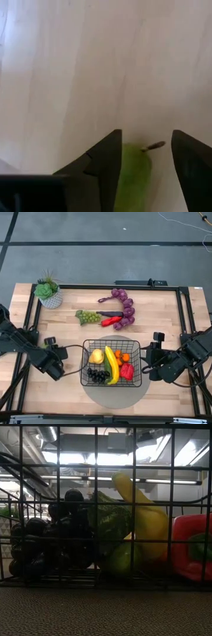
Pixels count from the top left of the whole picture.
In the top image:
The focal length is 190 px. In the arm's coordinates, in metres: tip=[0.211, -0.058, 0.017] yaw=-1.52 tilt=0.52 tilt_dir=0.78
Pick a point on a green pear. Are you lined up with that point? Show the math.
Green pear: pixel (134, 176)
Spot straight below the gripper: (156, 135)
Error right in the picture ≈ -0.017 m
Error up in the picture ≈ -0.030 m
Picture right, in the arm's axes = (cos(yaw), sin(yaw)) = (cos(-1.52), sin(-1.52)) = (0.051, -0.999)
Picture up, in the arm's axes = (-sin(yaw), cos(yaw)) = (0.999, 0.051)
Move = error right × picture right + error up × picture up = -0.017 × (0.051, -0.999) + (-0.030) × (0.999, 0.051) = (-0.031, 0.015) m
Goal = tip + move = (0.211, -0.058) + (-0.031, 0.015) = (0.180, -0.043) m
Distance to move = √((-0.031)² + 0.015²) = 0.034 m
Lined up (within 0.02 m)? 0.034 ≥ 0.02, so no
